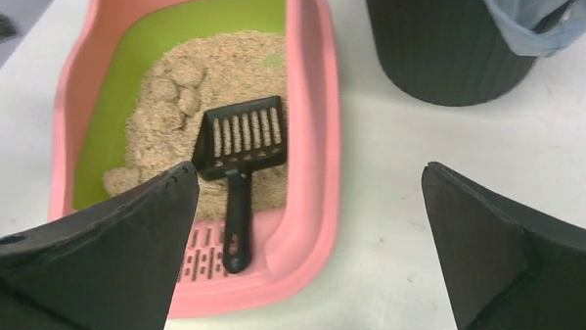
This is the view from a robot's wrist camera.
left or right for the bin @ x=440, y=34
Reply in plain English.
Right, that's it.

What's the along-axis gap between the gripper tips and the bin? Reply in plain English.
183 mm.

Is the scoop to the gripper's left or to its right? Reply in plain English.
My answer: left.

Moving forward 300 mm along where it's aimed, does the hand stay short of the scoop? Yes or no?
No.

